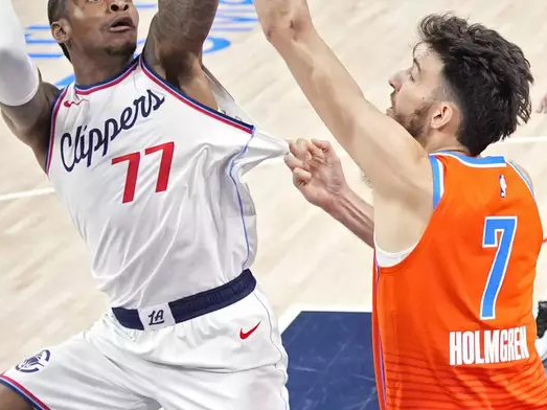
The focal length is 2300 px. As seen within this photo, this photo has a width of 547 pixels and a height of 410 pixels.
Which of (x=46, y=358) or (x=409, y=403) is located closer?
(x=409, y=403)

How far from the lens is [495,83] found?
6467 mm

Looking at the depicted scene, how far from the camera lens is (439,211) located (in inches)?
242

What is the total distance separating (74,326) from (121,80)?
5047 mm

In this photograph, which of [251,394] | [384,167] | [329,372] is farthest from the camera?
[329,372]

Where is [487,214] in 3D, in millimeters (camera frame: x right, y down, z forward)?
(584, 27, 6287)

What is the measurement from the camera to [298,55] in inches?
252

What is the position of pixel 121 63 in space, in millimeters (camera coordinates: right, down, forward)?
(-558, -522, 8479)

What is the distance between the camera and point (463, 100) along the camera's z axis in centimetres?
648

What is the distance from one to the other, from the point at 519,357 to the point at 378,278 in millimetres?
460

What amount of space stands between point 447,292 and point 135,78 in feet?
7.49

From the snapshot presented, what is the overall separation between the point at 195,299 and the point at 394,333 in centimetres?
179

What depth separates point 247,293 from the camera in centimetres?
842

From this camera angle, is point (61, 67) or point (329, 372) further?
point (61, 67)

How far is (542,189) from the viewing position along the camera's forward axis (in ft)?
51.9

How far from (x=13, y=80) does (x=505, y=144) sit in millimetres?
10005

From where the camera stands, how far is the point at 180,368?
829 centimetres

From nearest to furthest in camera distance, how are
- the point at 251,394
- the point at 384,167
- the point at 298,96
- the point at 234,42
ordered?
the point at 384,167 < the point at 251,394 < the point at 298,96 < the point at 234,42

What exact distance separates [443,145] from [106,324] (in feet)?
8.43

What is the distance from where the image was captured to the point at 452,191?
619 centimetres

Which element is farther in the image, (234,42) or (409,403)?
(234,42)

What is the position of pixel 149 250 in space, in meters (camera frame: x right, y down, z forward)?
(-0.44, 0.16, 8.22)

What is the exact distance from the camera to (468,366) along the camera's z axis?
6.44 m
